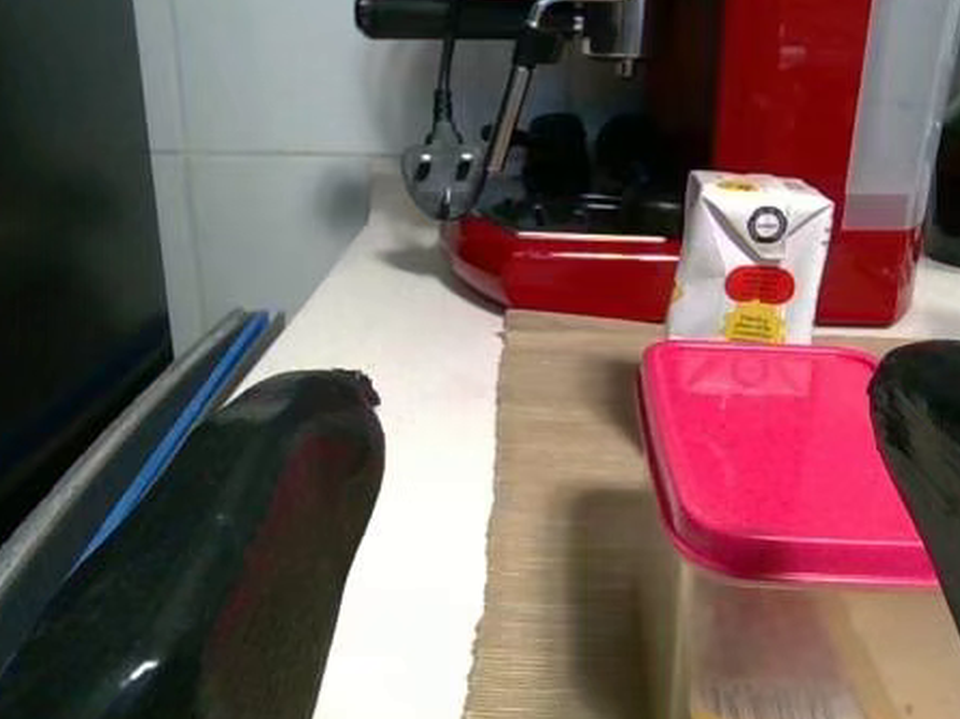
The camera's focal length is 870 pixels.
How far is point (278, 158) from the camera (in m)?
0.632
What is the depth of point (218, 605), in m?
0.060
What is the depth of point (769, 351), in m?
0.222
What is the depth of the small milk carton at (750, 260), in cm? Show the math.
Physical size ≈ 4.5 cm
Opposite edges: (682, 250), (822, 272)
Size in pixels = √((822 − 682)² + (272 − 250)²) = 142 px
Depth = focal length × physical size ÷ size in pixels = 870 × 4.5 ÷ 142 = 27.6 cm
